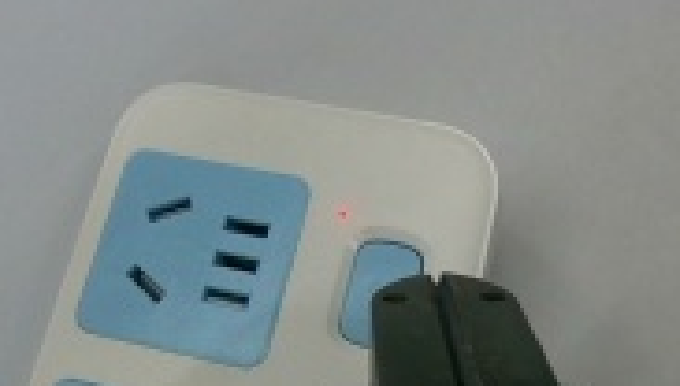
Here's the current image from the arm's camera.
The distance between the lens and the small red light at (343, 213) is 14 cm.
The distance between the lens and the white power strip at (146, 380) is 13 cm.
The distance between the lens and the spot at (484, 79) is 18 cm.
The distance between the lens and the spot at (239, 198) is 14 cm.
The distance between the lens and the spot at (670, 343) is 15 cm.
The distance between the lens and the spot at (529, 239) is 16 cm.
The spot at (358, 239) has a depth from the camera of 14 cm.
